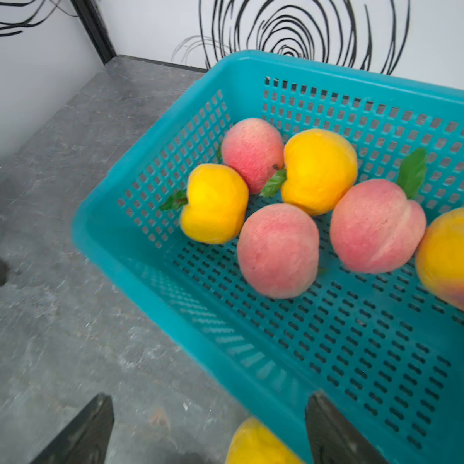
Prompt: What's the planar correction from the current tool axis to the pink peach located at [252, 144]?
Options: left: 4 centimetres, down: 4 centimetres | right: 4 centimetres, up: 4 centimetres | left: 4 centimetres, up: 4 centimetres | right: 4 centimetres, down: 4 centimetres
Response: right: 4 centimetres, up: 4 centimetres

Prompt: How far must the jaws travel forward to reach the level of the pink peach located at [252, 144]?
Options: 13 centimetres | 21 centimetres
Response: 21 centimetres

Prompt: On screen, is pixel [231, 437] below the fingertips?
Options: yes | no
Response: yes

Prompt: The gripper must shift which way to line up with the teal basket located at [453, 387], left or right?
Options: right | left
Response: right

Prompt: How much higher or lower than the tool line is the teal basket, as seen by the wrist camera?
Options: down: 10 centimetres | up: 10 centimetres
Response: down: 10 centimetres

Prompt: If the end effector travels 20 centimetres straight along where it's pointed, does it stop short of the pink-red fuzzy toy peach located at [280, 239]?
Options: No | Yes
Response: No

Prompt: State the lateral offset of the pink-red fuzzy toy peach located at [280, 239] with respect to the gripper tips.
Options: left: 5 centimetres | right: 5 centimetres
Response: right: 5 centimetres

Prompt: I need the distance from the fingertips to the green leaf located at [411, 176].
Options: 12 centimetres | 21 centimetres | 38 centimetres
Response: 21 centimetres

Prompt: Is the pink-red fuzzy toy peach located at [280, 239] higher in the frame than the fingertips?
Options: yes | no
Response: yes

